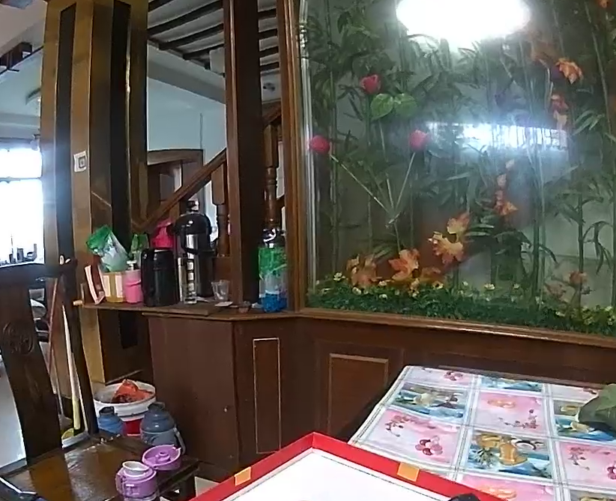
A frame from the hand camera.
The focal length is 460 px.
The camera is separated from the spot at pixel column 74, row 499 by 2.6ft.
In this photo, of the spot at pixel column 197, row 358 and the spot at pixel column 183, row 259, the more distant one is the spot at pixel column 183, row 259.
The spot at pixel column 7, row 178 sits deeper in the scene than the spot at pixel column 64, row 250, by 7.1ft.
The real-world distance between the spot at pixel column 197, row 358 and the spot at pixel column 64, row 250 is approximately 3.2ft.
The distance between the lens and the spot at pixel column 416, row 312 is 5.3ft.
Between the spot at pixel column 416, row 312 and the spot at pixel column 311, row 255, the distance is 1.5ft.
